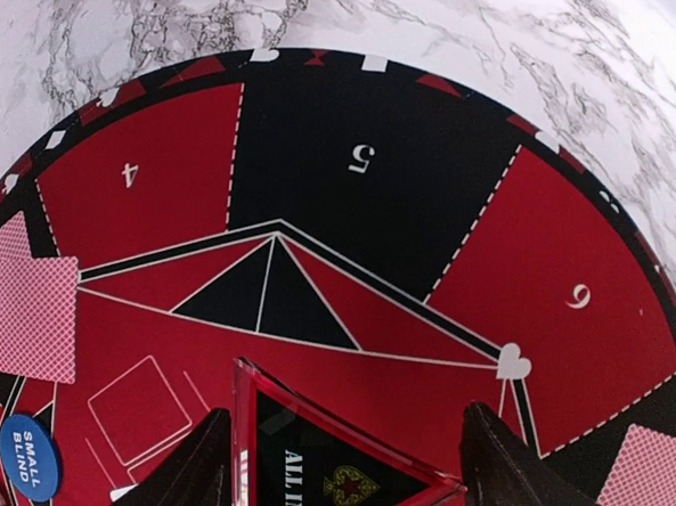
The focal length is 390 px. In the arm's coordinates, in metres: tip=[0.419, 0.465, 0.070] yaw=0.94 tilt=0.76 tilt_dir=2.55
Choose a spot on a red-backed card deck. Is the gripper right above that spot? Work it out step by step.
Red-backed card deck: pixel (31, 290)
Where the gripper would land: (349, 429)
Error right in the picture ≈ -0.169 m
Error up in the picture ≈ 0.042 m
Picture right, in the arm's axes = (cos(yaw), sin(yaw)) = (cos(0.94), sin(0.94)) = (0.590, 0.808)
Picture up, in the arm's axes = (-sin(yaw), cos(yaw)) = (-0.808, 0.590)
Move = error right * picture right + error up * picture up = -0.169 * (0.590, 0.808) + 0.042 * (-0.808, 0.590) = (-0.134, -0.112) m
New position = tip + move = (0.419, 0.465) + (-0.134, -0.112) = (0.285, 0.353) m
Distance to move = sqrt((-0.134)^2 + (-0.112)^2) = 0.175 m
Lined up (within 0.02 m)? 0.175 >= 0.02, so no
